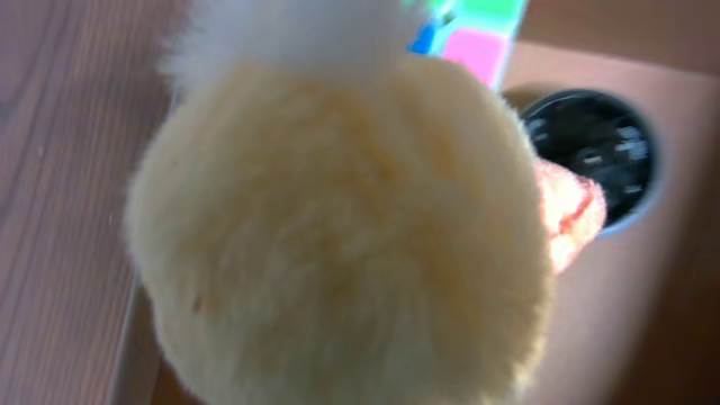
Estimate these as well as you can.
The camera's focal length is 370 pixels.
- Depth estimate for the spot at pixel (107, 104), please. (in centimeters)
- Approx. 21.0cm.
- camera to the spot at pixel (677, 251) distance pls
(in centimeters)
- Approx. 13.7cm.
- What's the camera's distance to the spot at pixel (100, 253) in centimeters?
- Approx. 21.4cm.
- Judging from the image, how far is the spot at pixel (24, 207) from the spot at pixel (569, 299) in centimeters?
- Approx. 31.2cm.
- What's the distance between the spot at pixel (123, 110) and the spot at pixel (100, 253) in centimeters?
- Approx. 8.5cm.
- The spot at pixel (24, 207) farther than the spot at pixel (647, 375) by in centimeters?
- Approx. 8.9cm.
